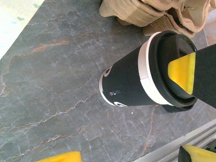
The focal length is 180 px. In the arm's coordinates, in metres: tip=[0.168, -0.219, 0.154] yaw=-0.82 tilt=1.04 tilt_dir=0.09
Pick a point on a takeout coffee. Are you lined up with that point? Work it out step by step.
Takeout coffee: at (129, 76)
Where the gripper would land if lowered vertically: (35, 150)
Error right in the image ≈ 0.068 m
Error up in the image ≈ 0.080 m
Image right, in the arm's axes = (cos(yaw), sin(yaw)) = (cos(-0.82), sin(-0.82)) = (0.682, -0.731)
Image up, in the arm's axes = (-sin(yaw), cos(yaw)) = (0.731, 0.682)
Move = error right × image right + error up × image up = 0.068 × (0.682, -0.731) + 0.080 × (0.731, 0.682) = (0.105, 0.005) m
Target = tip + move = (0.168, -0.219) + (0.105, 0.005) = (0.273, -0.214) m
Length of the move = √(0.105² + 0.005²) = 0.105 m
Lined up (within 0.02 m)? 0.105 ≥ 0.02, so no
